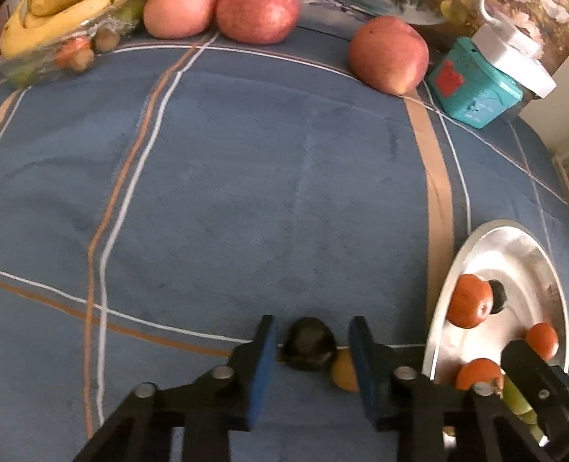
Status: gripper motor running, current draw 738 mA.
- Judge whether the small yellow-brown fruit at pixel <344, 370> lies more than 0.06 metres away from the camera.
- yes
- Checking: how far is the small dark round fruit at pixel <309, 342> from my camera right now? Roughly is fine.
- Estimated at 0.12 metres.
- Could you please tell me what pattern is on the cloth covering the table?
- Crossing white and brown stripes
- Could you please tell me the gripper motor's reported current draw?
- The gripper motor's reported current draw is 738 mA.
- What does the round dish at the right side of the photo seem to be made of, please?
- Shiny metal
- Please compute the straight-line distance between the small yellow-brown fruit at pixel <344, 370> and the teal tin at pixel <474, 83>. Roughly is fine.
- It's about 0.29 metres.
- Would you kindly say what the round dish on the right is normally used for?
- It is normally used for holding or serving food.
- How far away from the viewer does the teal tin at pixel <474, 83> sit? Roughly is fine.
- It's 0.19 metres away.
